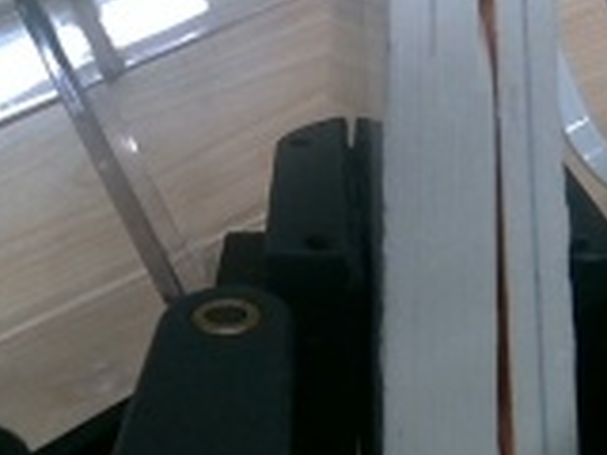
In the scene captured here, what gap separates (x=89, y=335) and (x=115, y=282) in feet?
0.06

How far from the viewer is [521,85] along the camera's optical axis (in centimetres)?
7.4

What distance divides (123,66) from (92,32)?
13 millimetres

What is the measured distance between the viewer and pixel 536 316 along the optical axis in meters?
0.07

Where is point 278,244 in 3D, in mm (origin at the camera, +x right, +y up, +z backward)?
(-2, -2, -86)

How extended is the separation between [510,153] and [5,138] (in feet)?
0.62

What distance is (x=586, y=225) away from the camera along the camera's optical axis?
86mm

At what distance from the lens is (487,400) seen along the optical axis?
0.235 ft

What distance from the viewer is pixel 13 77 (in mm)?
231

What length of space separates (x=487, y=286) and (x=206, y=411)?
0.03 metres

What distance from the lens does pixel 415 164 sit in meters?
0.07

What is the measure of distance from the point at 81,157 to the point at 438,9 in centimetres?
17.8

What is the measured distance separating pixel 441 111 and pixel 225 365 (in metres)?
0.03

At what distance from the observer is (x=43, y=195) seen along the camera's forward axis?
0.774 feet

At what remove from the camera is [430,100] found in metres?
0.07

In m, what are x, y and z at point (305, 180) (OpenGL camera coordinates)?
(0.000, 0.006, -0.101)

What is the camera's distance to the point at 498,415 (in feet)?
0.24

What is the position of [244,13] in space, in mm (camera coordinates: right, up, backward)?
(-17, 63, -238)
